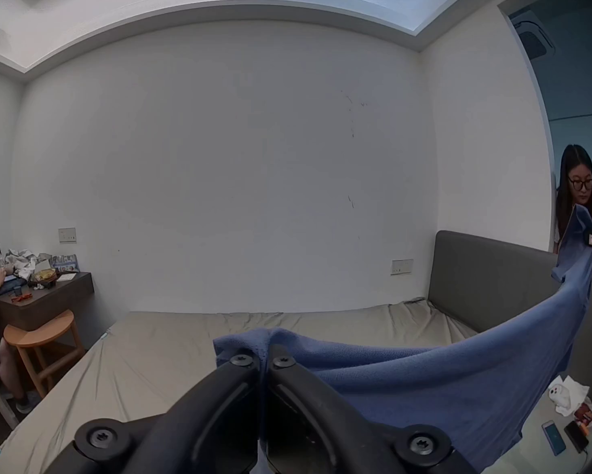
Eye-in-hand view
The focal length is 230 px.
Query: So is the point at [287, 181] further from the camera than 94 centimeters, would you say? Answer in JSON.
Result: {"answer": true}
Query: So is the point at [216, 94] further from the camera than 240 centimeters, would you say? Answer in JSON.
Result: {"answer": false}
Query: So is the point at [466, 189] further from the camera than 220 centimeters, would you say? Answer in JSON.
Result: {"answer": false}
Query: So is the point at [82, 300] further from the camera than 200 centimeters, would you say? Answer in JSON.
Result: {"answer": false}
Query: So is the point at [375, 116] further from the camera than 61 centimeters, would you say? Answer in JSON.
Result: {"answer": true}
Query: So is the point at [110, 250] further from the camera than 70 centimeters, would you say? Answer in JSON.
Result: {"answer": true}
